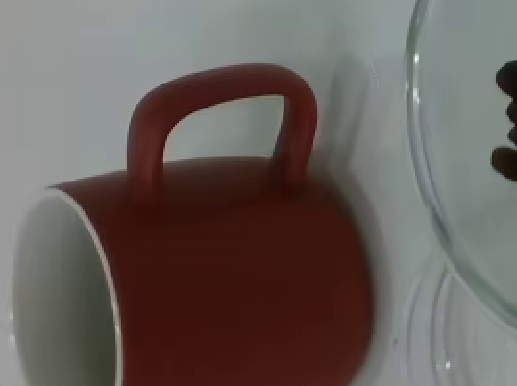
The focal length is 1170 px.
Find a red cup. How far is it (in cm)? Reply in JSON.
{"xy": [195, 294], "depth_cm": 32.6}
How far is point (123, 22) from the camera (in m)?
0.48
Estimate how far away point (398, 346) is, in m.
0.36
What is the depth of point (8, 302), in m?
0.60
